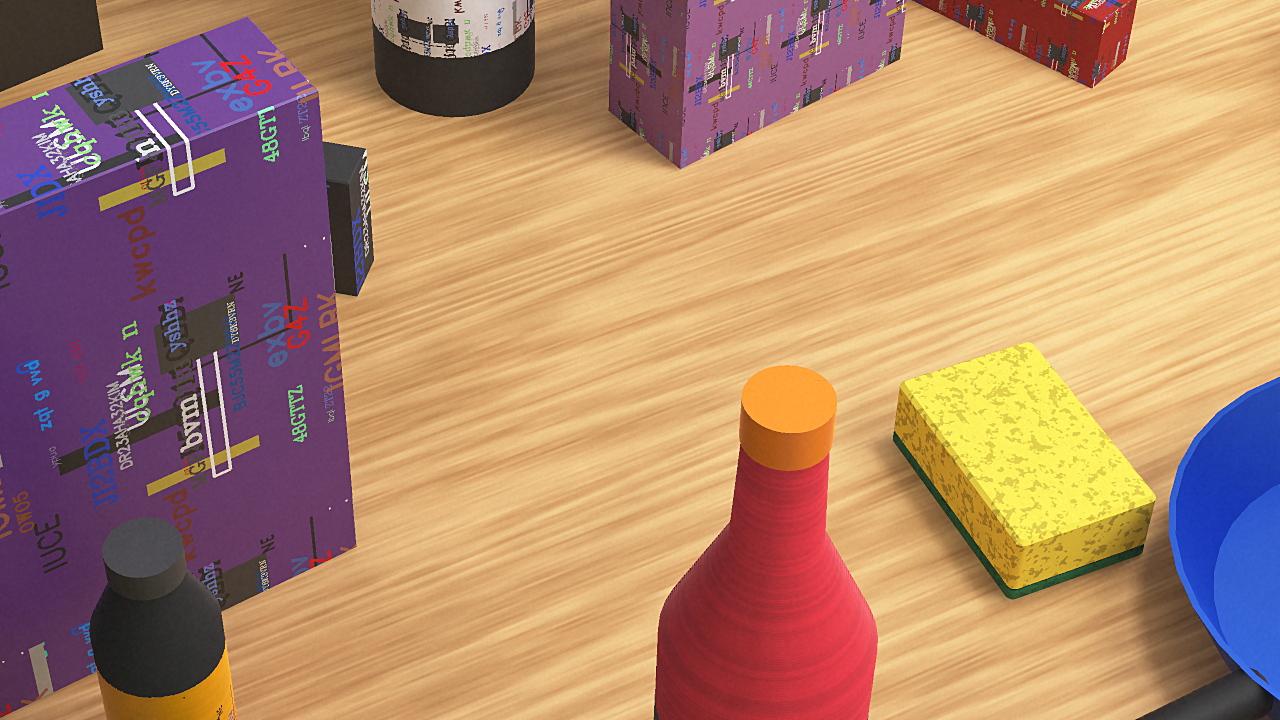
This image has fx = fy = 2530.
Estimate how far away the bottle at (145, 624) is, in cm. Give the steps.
Real size ≈ 5.0 cm
Endpoints: (90, 633), (221, 614)
Size in pixels = √((221 - 90)² + (633 - 614)²) = 132 px
Distance from the camera = focal length · real size / size in pixels = 2530 · 5.0 / 132 = 95.8 cm
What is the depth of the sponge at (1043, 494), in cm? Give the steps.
Real size ≈ 11.6 cm
Endpoints: (950, 366), (1097, 569)
Size in pixels = √((1097 - 950)² + (569 - 366)²) = 251 px
Distance from the camera = focal length · real size / size in pixels = 2530 · 11.6 / 251 = 116.9 cm
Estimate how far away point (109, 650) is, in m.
0.961
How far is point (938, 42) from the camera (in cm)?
141.9
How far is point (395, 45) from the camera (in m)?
1.341
